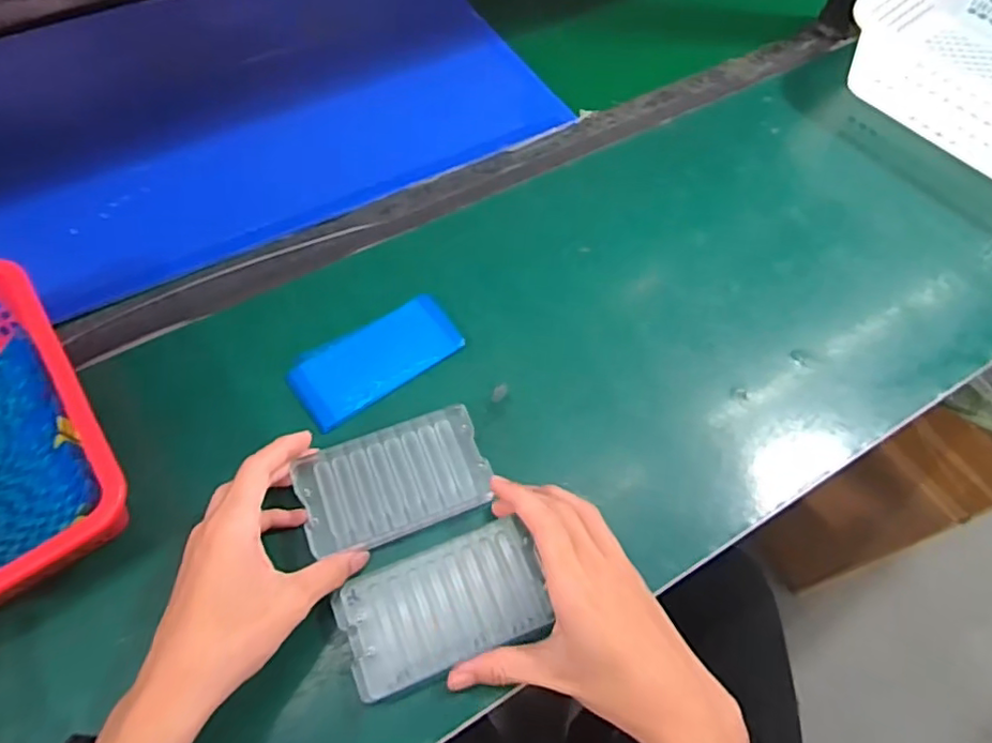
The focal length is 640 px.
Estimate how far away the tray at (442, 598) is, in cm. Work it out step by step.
Edges: (349, 645), (540, 569)
Physical size ≈ 12.3 cm
Apparent size = √((540 − 349)² + (645 − 569)²) = 206 px
Distance = focal length × physical size / apparent size = 640 × 12.3 / 206 = 38.2 cm
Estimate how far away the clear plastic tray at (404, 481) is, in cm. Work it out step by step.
Edges: (303, 527), (488, 464)
Physical size ≈ 12.7 cm
Apparent size = √((488 − 303)² + (527 − 464)²) = 195 px
Distance = focal length × physical size / apparent size = 640 × 12.7 / 195 = 41.7 cm
